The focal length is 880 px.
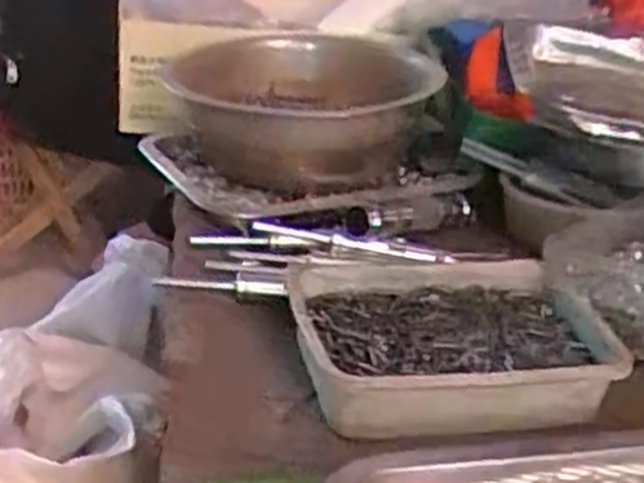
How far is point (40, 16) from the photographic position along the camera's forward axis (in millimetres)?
1269

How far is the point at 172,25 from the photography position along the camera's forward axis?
0.80 metres

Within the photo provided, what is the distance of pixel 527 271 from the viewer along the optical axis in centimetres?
56.3

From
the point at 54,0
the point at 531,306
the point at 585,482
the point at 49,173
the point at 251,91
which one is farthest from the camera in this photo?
the point at 49,173

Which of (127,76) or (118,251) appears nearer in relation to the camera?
(127,76)

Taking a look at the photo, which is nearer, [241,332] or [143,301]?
[241,332]

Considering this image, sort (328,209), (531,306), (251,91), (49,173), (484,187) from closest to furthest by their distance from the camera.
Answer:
1. (531,306)
2. (328,209)
3. (484,187)
4. (251,91)
5. (49,173)

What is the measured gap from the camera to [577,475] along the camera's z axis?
0.44 m

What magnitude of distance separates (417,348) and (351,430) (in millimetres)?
74

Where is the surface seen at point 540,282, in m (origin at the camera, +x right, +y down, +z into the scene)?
(0.138, 0.026, 0.560)

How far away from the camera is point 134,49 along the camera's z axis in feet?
2.56

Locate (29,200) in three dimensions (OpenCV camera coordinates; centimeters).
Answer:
(-56.9, -7.9, 169.9)

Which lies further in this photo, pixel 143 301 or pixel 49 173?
pixel 49 173

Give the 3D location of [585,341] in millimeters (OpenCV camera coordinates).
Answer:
(150, 57, 508)

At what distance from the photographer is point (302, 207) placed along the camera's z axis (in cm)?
64.9

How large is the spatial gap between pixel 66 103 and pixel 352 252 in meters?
0.84

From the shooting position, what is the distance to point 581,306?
0.54 metres

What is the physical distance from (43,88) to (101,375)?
486 mm

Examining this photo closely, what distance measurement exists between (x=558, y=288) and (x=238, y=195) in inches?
9.67

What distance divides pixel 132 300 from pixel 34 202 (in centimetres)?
68.2

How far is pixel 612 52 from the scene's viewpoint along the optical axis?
0.70 meters

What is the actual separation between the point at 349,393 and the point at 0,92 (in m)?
1.15

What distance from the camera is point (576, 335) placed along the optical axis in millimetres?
515
